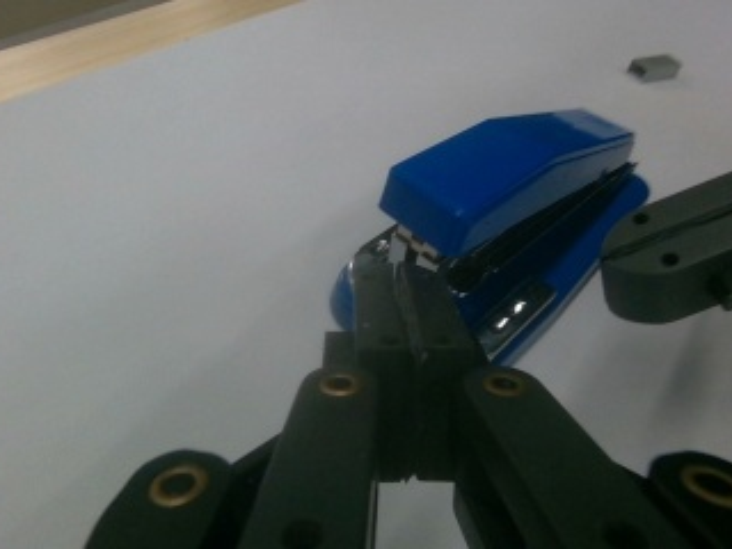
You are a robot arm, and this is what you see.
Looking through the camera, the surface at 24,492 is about 4.6 in away.
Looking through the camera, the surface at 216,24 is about 13.2 in away.
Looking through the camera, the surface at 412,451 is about 2.9 in away.
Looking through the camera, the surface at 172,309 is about 6.1 in away.
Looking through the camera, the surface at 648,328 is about 6.6 in away.
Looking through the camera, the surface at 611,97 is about 10.4 in away.
